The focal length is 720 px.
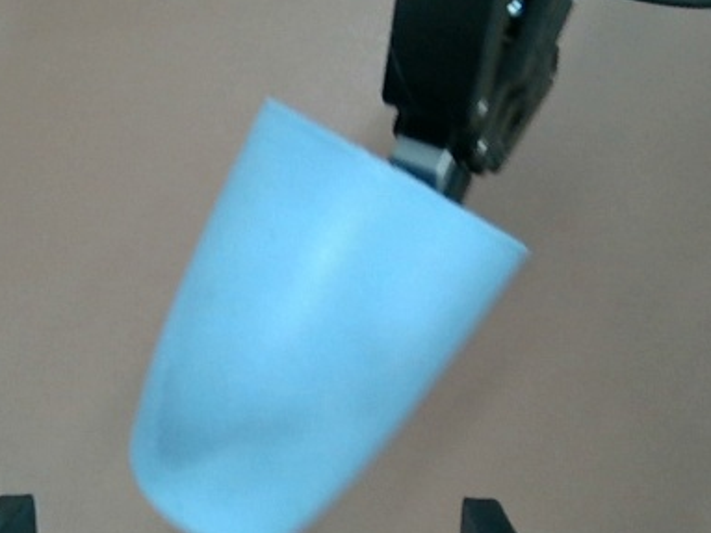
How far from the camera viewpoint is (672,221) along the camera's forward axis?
64.5cm

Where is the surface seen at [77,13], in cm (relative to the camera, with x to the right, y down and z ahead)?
(-24.3, -22.0, 60.7)

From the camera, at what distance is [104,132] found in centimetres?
59.7

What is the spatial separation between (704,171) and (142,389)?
1.700ft

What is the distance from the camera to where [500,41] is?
245mm

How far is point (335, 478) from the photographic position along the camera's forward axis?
0.224 m

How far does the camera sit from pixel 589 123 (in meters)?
0.648

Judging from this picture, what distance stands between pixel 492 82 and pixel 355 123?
0.383 meters

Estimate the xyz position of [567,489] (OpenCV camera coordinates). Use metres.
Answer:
(0.173, 0.183, 0.605)

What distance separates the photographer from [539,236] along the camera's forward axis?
2.066 feet

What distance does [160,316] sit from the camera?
1.917 feet

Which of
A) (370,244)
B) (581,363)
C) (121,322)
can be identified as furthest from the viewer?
(581,363)

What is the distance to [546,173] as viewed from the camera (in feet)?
2.091

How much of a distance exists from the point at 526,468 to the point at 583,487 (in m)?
0.050

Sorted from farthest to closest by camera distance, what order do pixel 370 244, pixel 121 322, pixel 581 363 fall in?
1. pixel 581 363
2. pixel 121 322
3. pixel 370 244

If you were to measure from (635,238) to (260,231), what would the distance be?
50.5 centimetres

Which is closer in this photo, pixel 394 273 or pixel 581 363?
pixel 394 273

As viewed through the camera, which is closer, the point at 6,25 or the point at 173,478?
the point at 173,478

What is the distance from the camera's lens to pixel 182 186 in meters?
0.599

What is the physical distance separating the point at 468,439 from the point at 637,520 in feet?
0.505

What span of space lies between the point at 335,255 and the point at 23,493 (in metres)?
0.475

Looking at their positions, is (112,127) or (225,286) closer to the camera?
(225,286)

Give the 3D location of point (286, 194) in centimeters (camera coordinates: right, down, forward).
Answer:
(-2.0, -2.1, 20.9)
